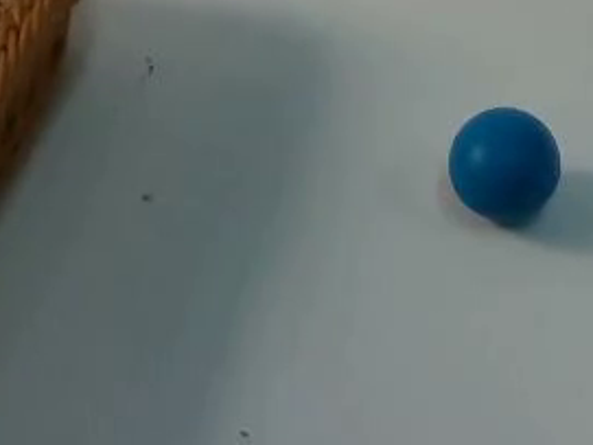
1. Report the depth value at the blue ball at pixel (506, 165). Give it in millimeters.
About 480 millimeters
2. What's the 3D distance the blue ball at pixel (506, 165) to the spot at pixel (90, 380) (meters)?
About 0.166 meters
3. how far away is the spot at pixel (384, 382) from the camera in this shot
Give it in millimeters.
About 460 millimeters
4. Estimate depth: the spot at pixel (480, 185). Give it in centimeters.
About 48.7 centimeters
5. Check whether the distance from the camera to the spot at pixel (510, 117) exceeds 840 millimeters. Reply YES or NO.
NO
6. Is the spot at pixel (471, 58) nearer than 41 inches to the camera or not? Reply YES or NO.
YES
